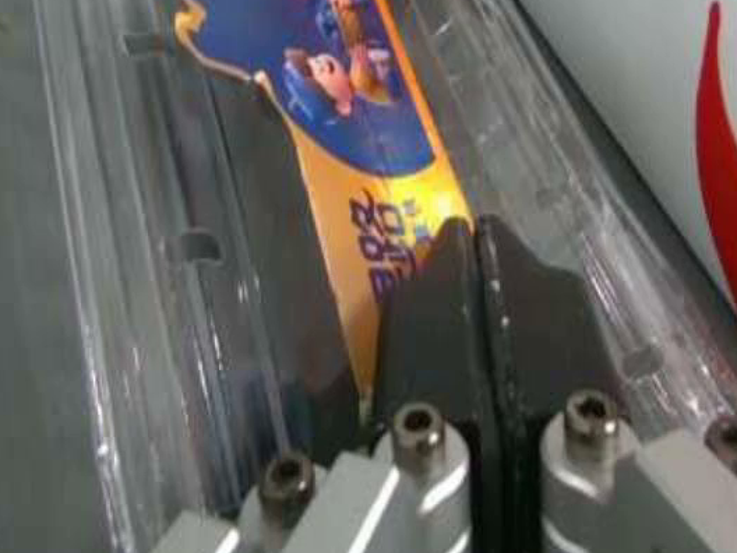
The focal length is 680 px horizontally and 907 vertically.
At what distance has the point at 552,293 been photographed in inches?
4.77

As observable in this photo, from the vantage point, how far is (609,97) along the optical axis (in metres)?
0.241

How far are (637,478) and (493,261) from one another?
0.051 meters

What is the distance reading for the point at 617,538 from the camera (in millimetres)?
88

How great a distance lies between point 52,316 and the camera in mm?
117

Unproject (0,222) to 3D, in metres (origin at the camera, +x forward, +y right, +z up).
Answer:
(0.117, -0.061, 0.007)

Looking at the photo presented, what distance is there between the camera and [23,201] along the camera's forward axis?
121mm

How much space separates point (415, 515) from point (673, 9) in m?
0.175

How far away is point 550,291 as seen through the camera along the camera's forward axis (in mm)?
122

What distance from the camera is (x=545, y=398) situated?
102 millimetres

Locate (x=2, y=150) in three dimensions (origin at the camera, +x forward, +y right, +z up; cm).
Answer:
(12.3, -6.4, 1.7)

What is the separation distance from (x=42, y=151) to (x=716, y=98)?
7.46 inches

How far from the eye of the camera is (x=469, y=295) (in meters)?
0.122

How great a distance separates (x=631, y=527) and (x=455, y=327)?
0.039 m

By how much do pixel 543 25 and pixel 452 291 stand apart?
16.4 centimetres

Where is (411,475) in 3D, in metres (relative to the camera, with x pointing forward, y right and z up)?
(0.094, 0.006, -0.020)

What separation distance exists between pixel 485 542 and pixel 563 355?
0.025 metres

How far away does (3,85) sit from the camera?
0.427ft
